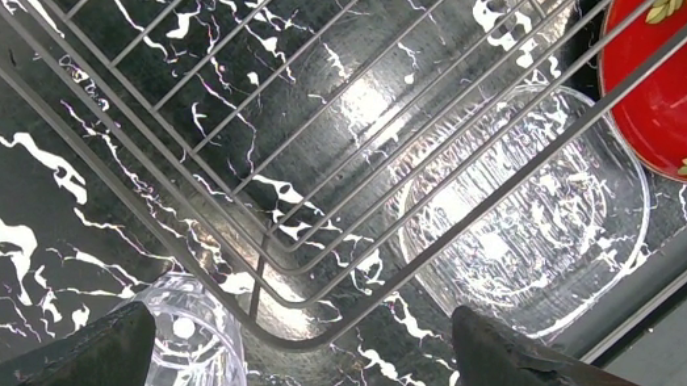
The round red floral plate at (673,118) lies roughly 290 millimeters from the fingertips.
